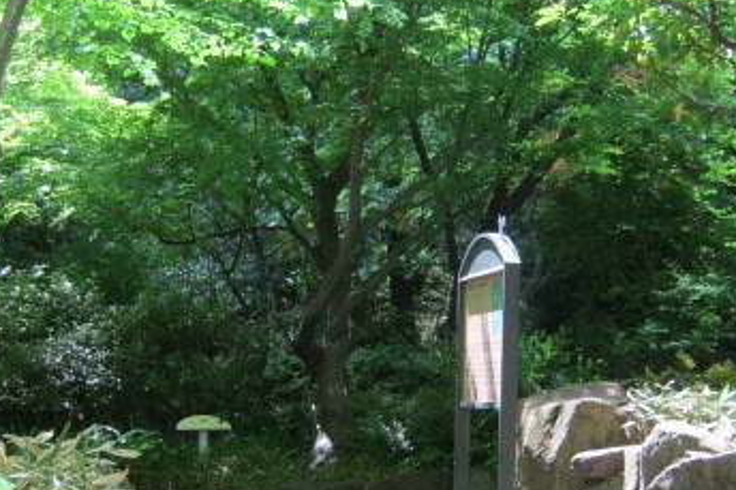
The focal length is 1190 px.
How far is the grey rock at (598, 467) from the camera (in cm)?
623.4
